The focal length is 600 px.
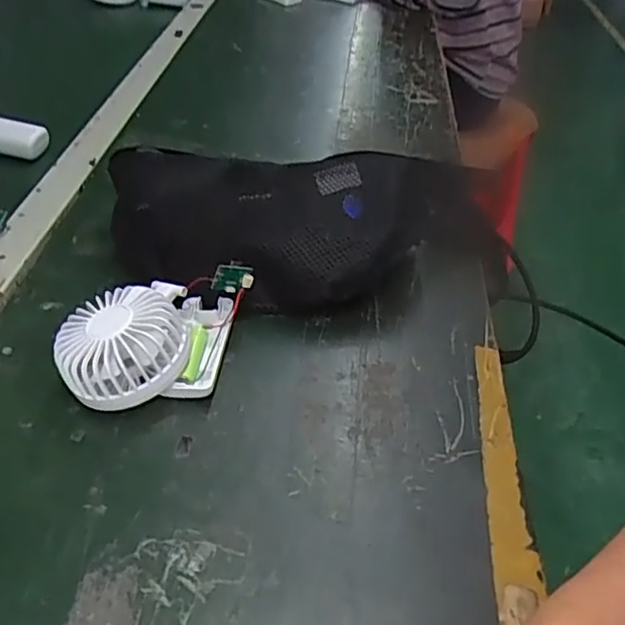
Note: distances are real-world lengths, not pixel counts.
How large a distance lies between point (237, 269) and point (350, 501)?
185 mm

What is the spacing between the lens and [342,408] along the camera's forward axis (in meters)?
0.420

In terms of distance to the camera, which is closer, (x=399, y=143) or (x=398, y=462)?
(x=398, y=462)

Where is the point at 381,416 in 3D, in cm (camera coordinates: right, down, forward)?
(4.8, 7.2, 41.6)

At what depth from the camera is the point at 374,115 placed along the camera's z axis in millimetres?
765

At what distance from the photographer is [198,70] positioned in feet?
2.894

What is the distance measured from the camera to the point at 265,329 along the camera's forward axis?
0.483 metres

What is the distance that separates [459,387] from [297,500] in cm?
14.7

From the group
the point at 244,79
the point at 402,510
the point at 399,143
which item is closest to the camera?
the point at 402,510

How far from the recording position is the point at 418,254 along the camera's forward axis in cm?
52.5

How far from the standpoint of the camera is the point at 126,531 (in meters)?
0.352

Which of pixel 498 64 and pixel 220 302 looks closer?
pixel 220 302

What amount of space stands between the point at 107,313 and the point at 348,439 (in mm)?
185

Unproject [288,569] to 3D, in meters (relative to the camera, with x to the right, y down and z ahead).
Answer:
(-0.014, 0.145, 0.338)

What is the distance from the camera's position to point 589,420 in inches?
51.18

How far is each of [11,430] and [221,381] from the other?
143 millimetres

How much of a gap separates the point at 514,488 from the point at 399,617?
0.365 feet

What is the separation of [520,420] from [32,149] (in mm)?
1066

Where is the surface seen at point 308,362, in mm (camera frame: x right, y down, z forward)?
(-3, 38, 455)

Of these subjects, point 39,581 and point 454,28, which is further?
point 454,28

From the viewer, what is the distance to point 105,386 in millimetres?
389

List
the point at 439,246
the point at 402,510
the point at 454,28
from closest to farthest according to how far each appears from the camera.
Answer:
the point at 402,510 < the point at 439,246 < the point at 454,28

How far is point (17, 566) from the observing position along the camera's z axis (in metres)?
0.335
